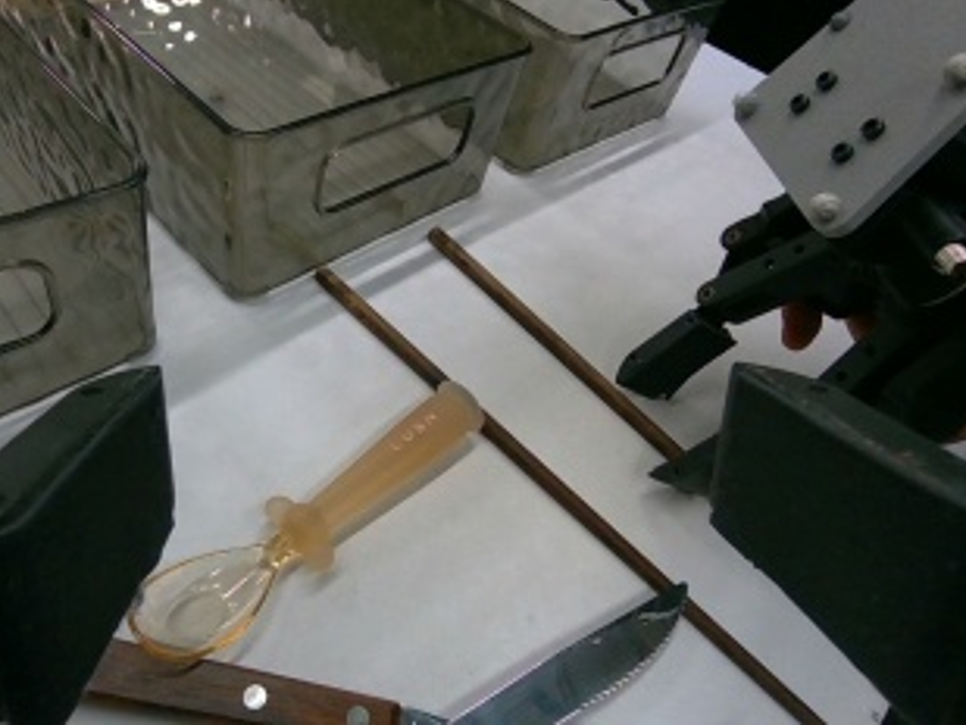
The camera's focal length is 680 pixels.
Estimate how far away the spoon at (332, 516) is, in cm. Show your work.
True size ~ 12.5 cm
Edges: (142, 642), (481, 418)
Apparent size = sqrt((481 - 142)**2 + (642 - 418)**2) = 406 px
Distance = focal length * true size / apparent size = 680 * 12.5 / 406 = 20.9 cm
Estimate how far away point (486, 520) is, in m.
0.22
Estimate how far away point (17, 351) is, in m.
0.20
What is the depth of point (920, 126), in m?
0.15
